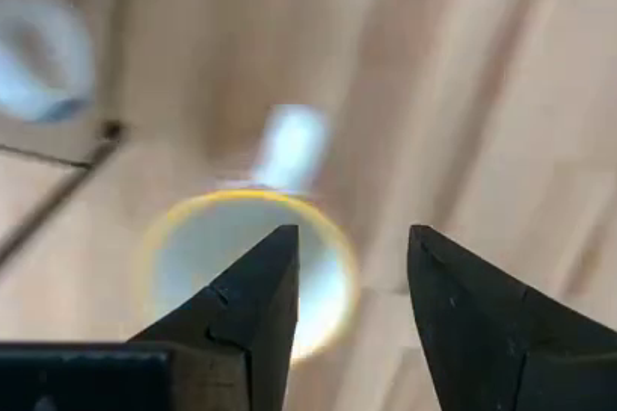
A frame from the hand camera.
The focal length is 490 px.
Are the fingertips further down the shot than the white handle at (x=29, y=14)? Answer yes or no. yes
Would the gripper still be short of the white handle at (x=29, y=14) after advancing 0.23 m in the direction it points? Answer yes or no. no
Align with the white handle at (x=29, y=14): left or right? left
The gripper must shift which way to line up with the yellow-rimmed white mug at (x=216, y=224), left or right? left
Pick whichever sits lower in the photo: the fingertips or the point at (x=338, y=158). the fingertips
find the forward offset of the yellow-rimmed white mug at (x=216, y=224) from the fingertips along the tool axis 3 in
